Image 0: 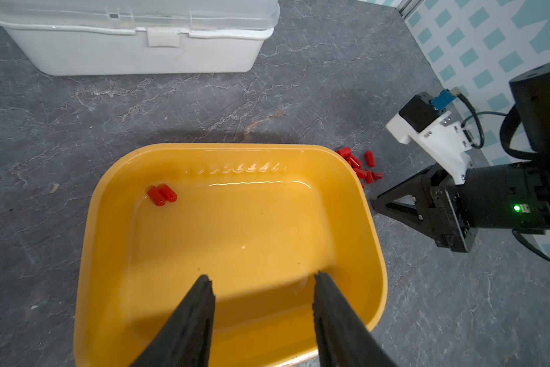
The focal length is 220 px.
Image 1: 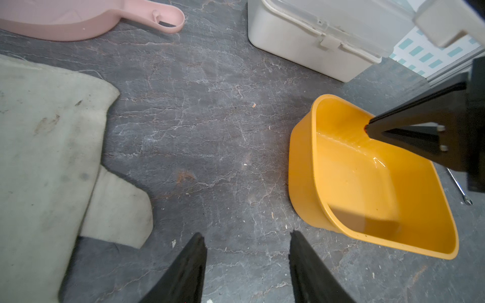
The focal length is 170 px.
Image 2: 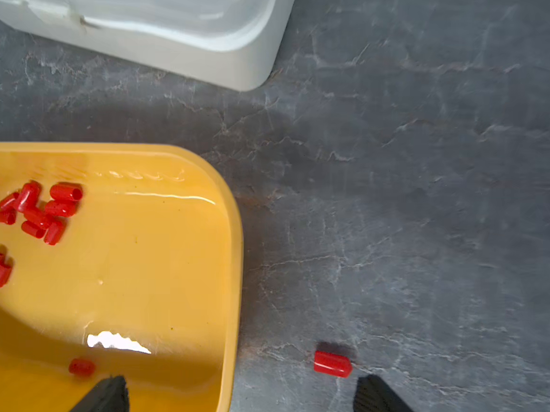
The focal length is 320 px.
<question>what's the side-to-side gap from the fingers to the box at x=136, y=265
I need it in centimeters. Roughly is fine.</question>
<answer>left 8</answer>
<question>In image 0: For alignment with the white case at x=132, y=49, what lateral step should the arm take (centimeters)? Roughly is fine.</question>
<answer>left 13</answer>
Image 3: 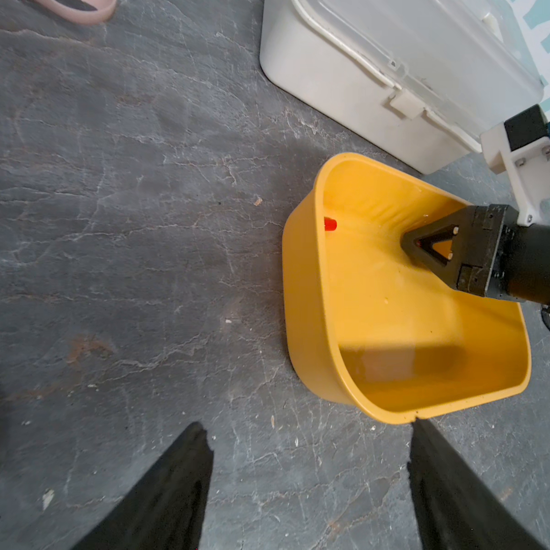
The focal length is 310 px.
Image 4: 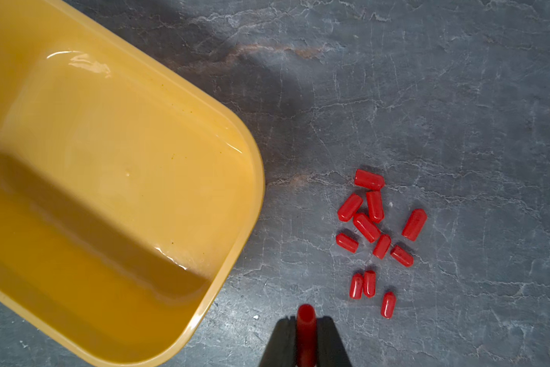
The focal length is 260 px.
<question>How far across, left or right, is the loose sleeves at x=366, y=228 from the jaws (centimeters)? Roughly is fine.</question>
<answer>right 5</answer>
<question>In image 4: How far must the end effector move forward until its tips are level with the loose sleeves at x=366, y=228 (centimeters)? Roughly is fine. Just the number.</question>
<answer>11</answer>
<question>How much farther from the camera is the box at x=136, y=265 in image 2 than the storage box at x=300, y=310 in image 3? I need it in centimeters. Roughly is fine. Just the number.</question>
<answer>5</answer>
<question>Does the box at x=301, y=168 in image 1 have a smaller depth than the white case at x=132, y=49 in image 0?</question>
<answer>yes</answer>
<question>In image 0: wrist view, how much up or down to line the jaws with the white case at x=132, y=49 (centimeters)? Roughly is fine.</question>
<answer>up 8</answer>
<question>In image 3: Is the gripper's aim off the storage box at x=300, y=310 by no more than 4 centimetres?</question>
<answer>yes</answer>
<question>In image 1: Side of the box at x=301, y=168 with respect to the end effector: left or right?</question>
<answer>right</answer>
